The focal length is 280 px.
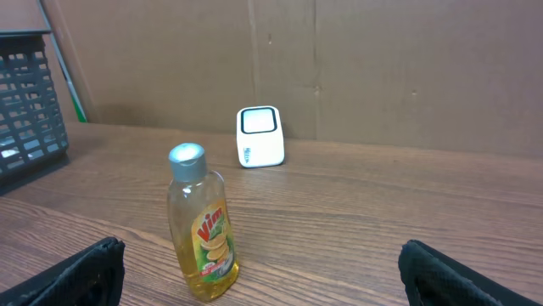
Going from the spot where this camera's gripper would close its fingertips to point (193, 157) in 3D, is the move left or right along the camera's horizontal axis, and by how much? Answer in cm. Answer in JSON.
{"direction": "left", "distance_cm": 6.5}

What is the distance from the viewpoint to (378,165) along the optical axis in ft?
1.698

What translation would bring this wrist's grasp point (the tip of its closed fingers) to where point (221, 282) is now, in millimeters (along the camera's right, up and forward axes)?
(-49, -101, 190)

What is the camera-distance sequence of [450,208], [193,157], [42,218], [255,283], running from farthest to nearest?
1. [42,218]
2. [450,208]
3. [255,283]
4. [193,157]

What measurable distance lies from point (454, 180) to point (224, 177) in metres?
0.397

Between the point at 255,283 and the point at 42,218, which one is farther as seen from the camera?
the point at 42,218

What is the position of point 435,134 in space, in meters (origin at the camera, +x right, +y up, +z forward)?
(0.333, 0.034, 0.546)

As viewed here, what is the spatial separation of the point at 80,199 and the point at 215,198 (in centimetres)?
37.4

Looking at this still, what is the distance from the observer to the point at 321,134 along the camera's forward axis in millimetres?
638

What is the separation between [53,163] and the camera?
0.606 m

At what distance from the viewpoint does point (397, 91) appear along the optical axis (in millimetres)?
541

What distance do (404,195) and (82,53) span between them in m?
0.976

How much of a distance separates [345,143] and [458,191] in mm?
244

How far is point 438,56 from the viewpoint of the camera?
49.1 centimetres

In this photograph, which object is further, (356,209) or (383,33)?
(383,33)

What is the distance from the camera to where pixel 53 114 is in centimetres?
57.6

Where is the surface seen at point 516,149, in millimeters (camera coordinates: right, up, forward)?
(456, 5, 503)

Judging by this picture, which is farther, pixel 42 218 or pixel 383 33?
pixel 383 33

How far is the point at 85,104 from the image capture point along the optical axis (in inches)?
37.57

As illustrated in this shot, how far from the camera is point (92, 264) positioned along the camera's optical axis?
7.8 centimetres

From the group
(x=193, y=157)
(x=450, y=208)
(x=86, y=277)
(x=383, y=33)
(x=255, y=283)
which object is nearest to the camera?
(x=86, y=277)

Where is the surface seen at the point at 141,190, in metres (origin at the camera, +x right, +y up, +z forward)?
(-0.233, -0.071, 0.499)

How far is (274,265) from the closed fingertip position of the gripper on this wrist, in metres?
0.248

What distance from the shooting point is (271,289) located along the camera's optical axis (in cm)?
29.3

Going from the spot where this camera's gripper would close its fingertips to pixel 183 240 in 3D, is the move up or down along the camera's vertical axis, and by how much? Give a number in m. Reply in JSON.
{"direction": "down", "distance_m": 0.048}

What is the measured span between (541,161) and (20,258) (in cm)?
82.9

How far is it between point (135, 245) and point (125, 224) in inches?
2.22
